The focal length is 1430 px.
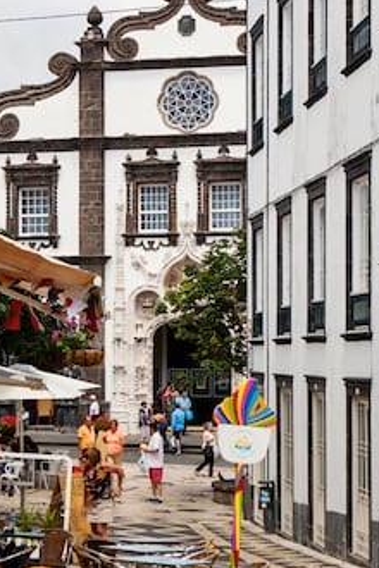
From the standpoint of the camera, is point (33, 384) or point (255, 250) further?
point (255, 250)

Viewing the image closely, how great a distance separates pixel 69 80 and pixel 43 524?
30082 millimetres

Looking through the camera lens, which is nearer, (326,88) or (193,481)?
(326,88)

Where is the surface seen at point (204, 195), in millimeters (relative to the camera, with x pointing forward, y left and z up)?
(44450, -453, 2754)

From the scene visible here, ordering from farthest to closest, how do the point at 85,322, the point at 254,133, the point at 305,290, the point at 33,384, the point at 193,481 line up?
the point at 193,481 → the point at 254,133 → the point at 305,290 → the point at 33,384 → the point at 85,322

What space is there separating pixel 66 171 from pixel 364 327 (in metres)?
27.8

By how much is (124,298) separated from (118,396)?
10.0ft

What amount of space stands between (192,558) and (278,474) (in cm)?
1187

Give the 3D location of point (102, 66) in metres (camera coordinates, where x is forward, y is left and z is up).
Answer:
(44.38, 2.70, 6.76)

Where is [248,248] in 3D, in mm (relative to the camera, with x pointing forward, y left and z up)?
(26439, -1096, 652)

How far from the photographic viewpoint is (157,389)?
47.7 m

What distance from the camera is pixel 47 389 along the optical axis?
17600 millimetres

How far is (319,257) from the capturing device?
2064cm

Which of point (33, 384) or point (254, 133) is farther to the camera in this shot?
point (254, 133)

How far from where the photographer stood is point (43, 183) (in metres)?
44.8

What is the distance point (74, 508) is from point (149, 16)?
100.0ft

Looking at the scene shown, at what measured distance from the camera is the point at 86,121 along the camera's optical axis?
44.6 m

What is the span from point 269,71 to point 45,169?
2144 cm

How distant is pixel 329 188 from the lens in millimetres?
19576

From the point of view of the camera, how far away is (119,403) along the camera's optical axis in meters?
44.0

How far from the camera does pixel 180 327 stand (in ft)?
103

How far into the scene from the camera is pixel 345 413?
18607mm

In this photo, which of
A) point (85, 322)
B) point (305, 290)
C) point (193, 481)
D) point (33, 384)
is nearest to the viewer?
point (85, 322)
